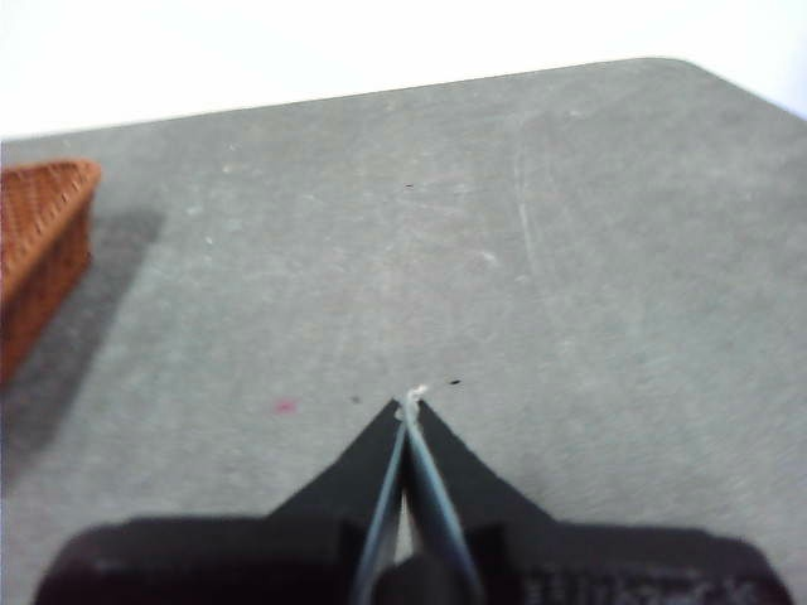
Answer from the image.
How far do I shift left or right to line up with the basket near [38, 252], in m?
0.217 meters to the left
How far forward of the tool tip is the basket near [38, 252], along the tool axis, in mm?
204 millimeters
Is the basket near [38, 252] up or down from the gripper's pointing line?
down
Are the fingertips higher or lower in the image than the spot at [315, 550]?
higher
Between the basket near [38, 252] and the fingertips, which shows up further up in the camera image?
the basket near [38, 252]
